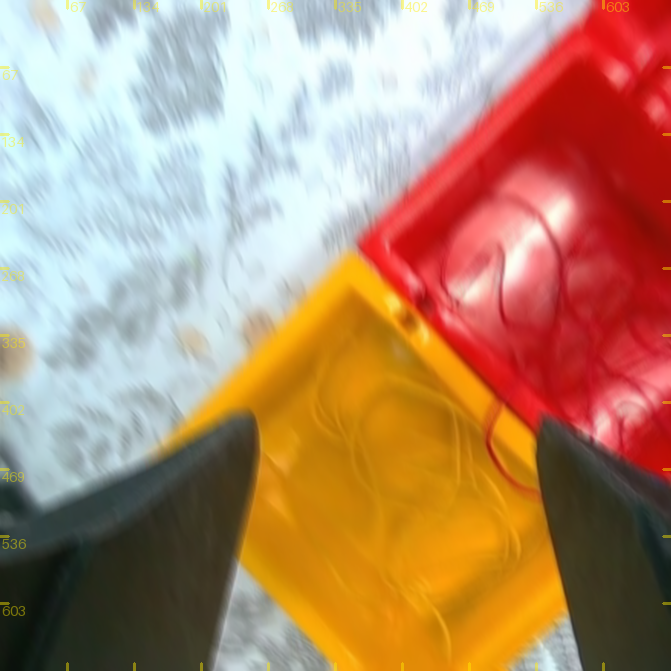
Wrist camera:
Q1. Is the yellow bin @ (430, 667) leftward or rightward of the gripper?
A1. right

